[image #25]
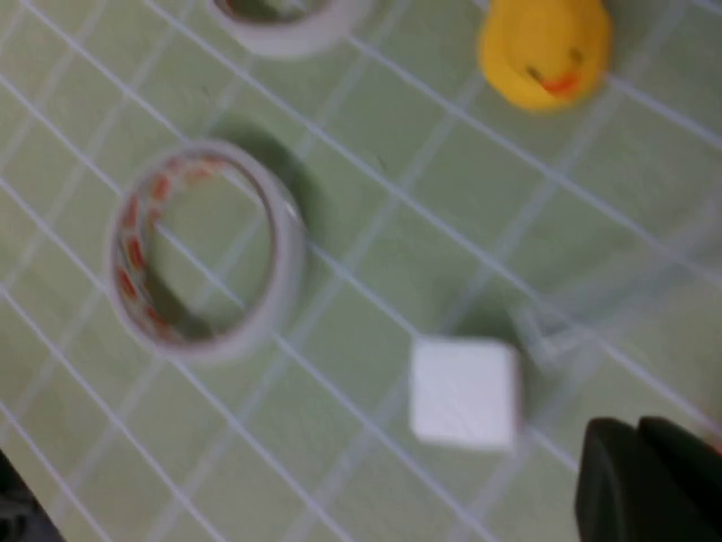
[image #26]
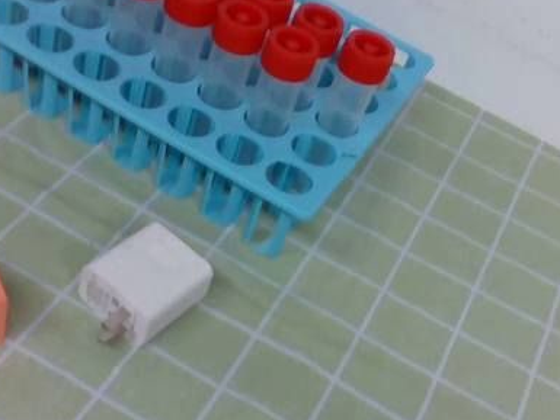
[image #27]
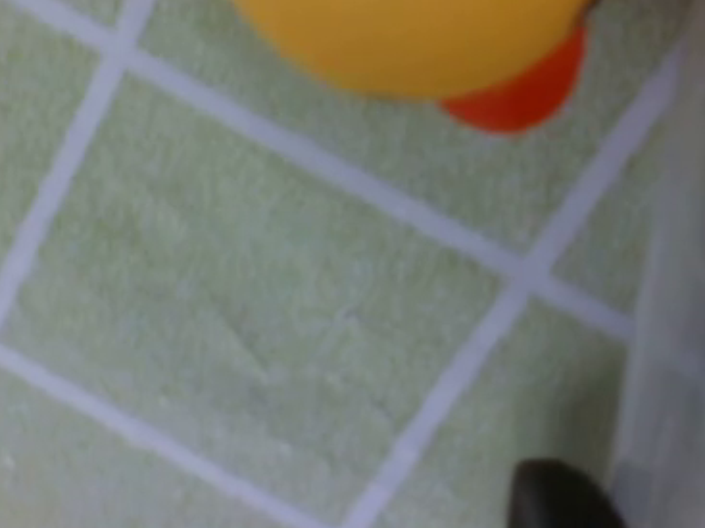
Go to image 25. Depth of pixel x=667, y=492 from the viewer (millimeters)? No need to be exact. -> 87mm
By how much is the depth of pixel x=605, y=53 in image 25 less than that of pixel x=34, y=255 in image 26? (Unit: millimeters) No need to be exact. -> 188mm
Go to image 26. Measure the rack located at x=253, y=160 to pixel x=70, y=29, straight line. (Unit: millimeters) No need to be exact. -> 129mm
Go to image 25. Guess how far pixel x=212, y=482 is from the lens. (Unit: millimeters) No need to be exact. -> 310mm
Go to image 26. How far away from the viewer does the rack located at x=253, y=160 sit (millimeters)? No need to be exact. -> 499mm
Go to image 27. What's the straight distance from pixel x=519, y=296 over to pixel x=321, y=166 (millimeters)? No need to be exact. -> 26mm
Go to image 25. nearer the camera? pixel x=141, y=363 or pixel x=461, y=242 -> pixel x=461, y=242
